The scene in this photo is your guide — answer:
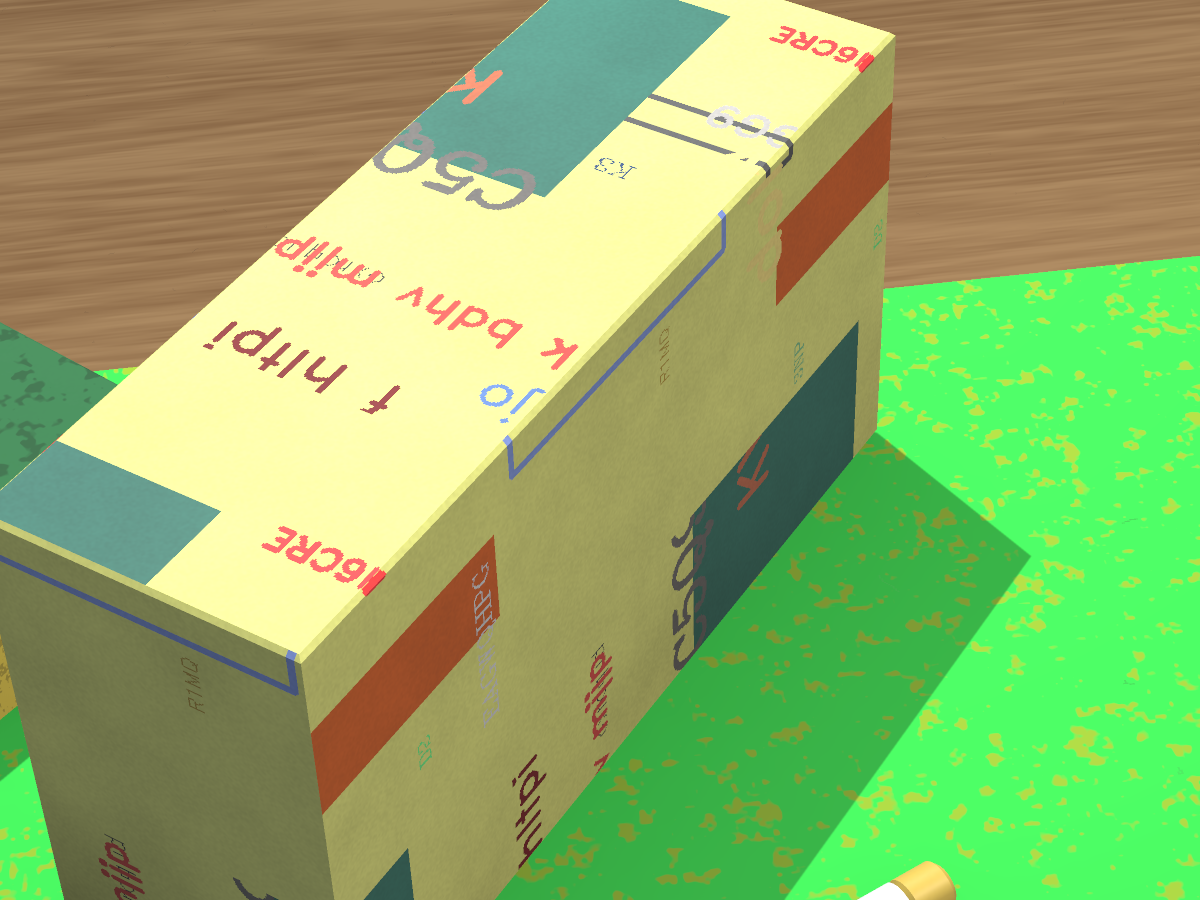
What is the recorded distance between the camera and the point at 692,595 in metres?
0.508

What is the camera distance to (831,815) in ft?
1.607

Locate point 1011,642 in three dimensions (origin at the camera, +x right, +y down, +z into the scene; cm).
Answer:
(7.5, 3.5, 51.9)

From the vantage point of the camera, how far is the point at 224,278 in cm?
212.6

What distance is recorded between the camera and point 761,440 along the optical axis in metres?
0.511

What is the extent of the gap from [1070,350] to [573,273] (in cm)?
16.2

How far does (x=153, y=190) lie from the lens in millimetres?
2211

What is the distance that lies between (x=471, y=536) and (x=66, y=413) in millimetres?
120

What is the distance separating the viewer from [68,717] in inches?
17.15

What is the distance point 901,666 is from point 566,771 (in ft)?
0.227

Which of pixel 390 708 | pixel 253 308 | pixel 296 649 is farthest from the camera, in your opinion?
pixel 253 308

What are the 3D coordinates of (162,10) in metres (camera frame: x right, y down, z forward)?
(-0.368, -0.370, 2.400)

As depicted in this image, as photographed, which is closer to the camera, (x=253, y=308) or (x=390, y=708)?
(x=390, y=708)

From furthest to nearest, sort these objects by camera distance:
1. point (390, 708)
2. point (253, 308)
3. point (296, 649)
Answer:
point (253, 308) > point (390, 708) > point (296, 649)

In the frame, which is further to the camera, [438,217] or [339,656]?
[438,217]

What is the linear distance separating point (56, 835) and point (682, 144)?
153mm

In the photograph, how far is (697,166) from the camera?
0.473 m

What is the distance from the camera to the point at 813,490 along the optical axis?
54.3 cm

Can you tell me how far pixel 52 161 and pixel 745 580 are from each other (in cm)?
179.2

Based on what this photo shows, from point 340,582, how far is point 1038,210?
71.13 inches

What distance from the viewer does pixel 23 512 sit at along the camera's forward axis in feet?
1.359

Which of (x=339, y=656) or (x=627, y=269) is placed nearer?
(x=339, y=656)

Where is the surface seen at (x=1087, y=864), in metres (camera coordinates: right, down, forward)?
(0.082, 0.070, 0.480)
